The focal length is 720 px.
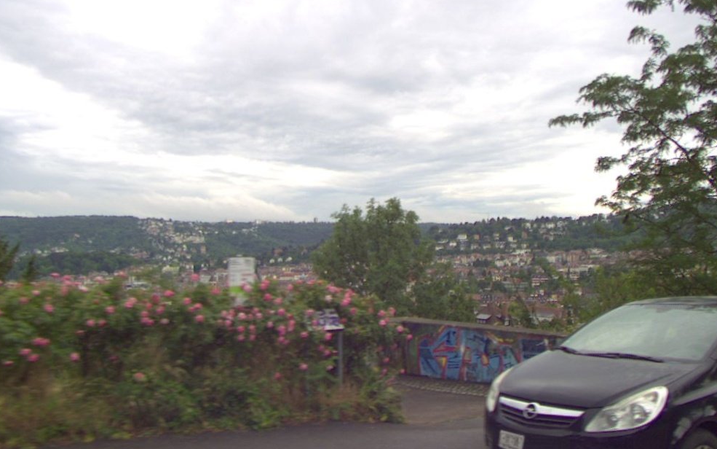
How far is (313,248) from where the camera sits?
2684 cm

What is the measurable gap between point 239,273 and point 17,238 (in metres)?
15.2

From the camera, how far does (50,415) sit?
19.3 ft

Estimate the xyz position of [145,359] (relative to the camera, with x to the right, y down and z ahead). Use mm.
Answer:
(-2031, 1230, 6707)

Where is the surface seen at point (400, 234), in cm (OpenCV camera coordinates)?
(150, 37, 2626)

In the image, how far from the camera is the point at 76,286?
6742 mm

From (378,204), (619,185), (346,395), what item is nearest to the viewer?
(346,395)

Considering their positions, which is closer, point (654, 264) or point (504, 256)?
point (504, 256)

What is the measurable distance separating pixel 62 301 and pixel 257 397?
79.3 inches

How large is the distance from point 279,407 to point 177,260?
69.4 inches

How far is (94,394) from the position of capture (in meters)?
6.26

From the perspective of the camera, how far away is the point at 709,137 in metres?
18.7

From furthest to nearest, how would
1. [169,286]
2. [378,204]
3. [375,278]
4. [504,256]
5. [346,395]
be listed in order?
[378,204] → [375,278] → [504,256] → [346,395] → [169,286]

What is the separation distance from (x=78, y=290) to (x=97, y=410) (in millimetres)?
1153

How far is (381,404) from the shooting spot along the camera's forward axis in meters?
8.15

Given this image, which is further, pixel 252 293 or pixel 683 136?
pixel 683 136

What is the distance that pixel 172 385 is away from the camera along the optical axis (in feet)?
22.1

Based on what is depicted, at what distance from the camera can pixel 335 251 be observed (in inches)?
1031

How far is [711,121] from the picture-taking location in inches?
678

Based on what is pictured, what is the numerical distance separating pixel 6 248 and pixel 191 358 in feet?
51.2

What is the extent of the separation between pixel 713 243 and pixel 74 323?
1646 centimetres

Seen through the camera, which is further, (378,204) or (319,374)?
(378,204)

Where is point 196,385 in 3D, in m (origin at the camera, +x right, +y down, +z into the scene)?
(-1.59, 1.52, 6.93)
